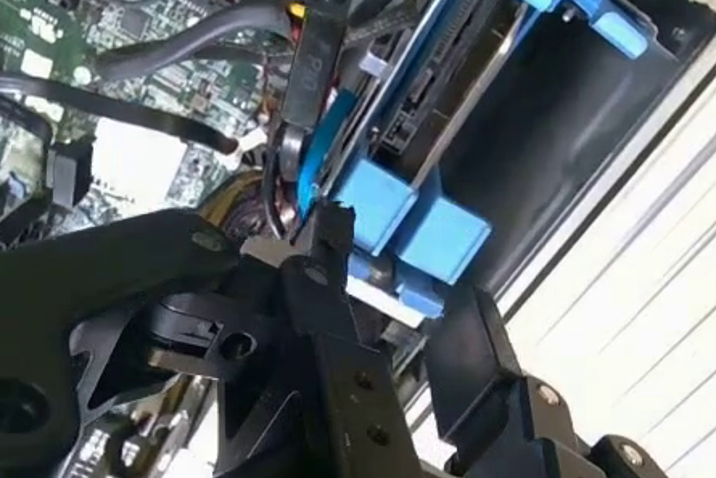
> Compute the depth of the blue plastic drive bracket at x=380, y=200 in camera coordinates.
About 20.5 centimetres.
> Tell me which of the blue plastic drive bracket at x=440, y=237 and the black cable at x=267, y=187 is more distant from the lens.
The black cable.
